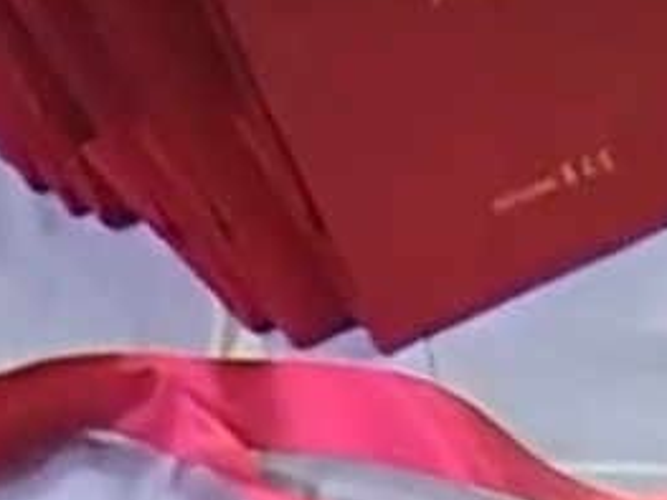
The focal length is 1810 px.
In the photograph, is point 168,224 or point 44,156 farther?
point 44,156

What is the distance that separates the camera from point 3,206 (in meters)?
0.497

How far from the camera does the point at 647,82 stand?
482 mm

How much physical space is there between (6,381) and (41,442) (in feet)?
0.051

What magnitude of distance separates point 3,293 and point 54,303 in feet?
0.047

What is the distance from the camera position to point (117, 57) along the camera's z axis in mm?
438

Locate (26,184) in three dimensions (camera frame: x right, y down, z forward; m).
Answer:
(-0.085, -0.019, 0.500)

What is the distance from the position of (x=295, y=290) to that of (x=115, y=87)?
0.227ft

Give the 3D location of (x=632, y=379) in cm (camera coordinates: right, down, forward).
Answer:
(6.6, 2.9, 41.0)

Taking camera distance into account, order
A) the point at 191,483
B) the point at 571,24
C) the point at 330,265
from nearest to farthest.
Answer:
the point at 191,483 → the point at 330,265 → the point at 571,24

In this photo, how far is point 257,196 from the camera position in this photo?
0.422 metres

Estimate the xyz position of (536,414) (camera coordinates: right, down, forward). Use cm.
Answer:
(4.5, 3.7, 41.0)

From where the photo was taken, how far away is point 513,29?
1.548 feet

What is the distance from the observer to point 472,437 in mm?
356

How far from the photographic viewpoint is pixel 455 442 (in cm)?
35.4

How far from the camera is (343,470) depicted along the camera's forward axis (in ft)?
1.202

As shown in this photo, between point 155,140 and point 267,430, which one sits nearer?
point 267,430

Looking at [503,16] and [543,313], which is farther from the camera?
[503,16]

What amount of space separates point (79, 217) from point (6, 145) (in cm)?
4.2

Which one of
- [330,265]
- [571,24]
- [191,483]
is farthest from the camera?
[571,24]

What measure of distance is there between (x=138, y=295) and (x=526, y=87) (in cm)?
11.8

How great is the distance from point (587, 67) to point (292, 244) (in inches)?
4.06

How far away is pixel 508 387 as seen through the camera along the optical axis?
412 mm
